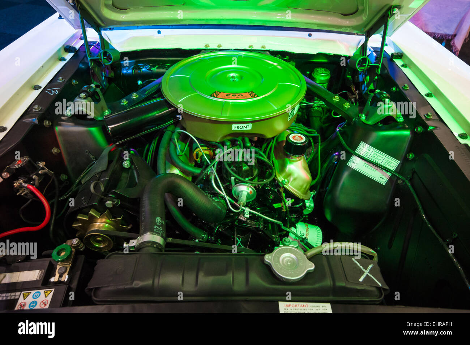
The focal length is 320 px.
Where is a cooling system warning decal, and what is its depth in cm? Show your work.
Pixel: (304, 307)
Edges: (279, 306), (330, 308)
Span in pixels = sqrt((330 - 279)^2 + (308 - 306)^2) = 51 px
Actual span: about 9.0 cm
Depth = focal length * actual span / span in pixels = 320 * 9.0 / 51 = 56.5 cm
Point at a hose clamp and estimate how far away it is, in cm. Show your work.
Pixel: (147, 239)
Edges: (128, 243), (165, 239)
Span in pixels = sqrt((165 - 128)^2 + (243 - 239)^2) = 37 px
Actual span: about 7.2 cm
Depth = focal length * actual span / span in pixels = 320 * 7.2 / 37 = 62.3 cm
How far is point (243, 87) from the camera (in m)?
0.844
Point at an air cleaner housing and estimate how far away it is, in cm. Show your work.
Pixel: (234, 94)
Edges: (162, 91), (303, 95)
Span in pixels = sqrt((303 - 162)^2 + (95 - 91)^2) = 141 px
Actual span: about 36.5 cm
Depth = focal length * actual span / span in pixels = 320 * 36.5 / 141 = 82.8 cm
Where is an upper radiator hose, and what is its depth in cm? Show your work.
Pixel: (158, 208)
Edges: (140, 224), (203, 192)
Span in pixels = sqrt((203 - 140)^2 + (224 - 192)^2) = 71 px
Actual span: about 15.3 cm
Depth = focal length * actual span / span in pixels = 320 * 15.3 / 71 = 69.0 cm
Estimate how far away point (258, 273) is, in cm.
58.9
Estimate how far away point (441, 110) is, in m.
0.855
